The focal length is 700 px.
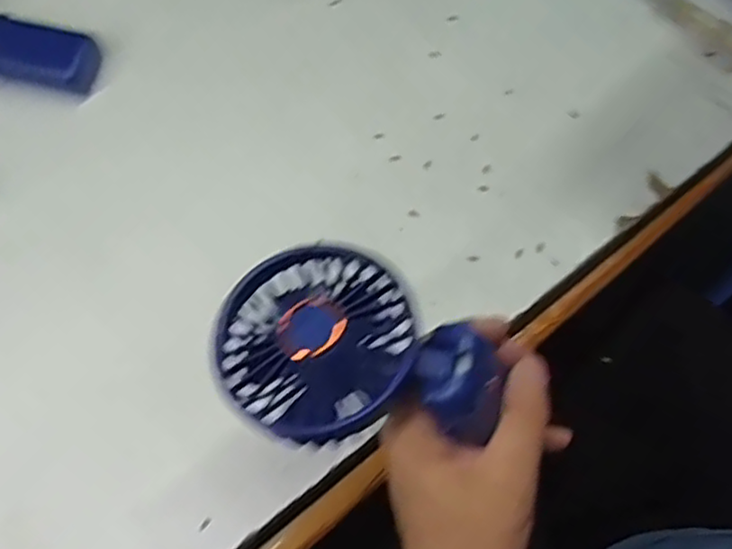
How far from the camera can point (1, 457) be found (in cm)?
43.6

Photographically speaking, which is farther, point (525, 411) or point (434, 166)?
point (434, 166)

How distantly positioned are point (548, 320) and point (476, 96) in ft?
0.53

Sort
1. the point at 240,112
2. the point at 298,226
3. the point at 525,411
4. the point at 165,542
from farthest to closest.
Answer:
1. the point at 240,112
2. the point at 298,226
3. the point at 165,542
4. the point at 525,411

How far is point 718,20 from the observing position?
0.46m

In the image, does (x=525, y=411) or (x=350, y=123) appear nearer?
(x=525, y=411)

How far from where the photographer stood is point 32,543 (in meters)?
0.42

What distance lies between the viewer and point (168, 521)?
0.42 meters

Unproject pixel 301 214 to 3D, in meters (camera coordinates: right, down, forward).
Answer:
(-0.042, -0.039, 0.464)

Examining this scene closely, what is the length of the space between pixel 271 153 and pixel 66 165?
0.508 ft

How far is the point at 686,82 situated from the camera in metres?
0.49

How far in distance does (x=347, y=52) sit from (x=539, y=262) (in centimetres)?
20.7

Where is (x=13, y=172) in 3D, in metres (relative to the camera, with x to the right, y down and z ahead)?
(-0.253, -0.073, 0.524)

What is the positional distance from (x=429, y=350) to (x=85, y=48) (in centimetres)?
35.4

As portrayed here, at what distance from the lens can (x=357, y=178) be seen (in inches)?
18.16

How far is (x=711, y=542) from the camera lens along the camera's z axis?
0.47 meters

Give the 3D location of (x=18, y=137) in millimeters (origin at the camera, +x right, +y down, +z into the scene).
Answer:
(-251, -100, 529)

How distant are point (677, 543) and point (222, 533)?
0.31 metres

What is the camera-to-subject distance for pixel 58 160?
0.53 metres

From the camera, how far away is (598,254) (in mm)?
440

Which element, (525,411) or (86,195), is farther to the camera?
(86,195)

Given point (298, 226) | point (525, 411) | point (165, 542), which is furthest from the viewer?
point (298, 226)

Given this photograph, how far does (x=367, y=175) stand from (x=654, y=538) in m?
0.33
